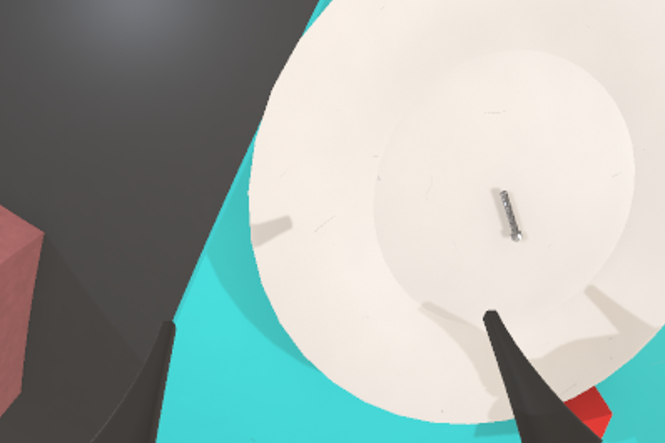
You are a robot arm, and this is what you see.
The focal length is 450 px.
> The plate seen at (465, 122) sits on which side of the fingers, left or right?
right
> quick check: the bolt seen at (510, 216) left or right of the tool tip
right
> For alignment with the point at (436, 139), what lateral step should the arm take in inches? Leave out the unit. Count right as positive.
1.7
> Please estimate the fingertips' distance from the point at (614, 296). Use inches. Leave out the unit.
5.9
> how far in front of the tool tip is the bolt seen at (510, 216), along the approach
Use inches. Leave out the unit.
2.2
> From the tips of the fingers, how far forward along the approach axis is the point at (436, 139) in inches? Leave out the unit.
2.8
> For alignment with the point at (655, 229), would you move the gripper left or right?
right
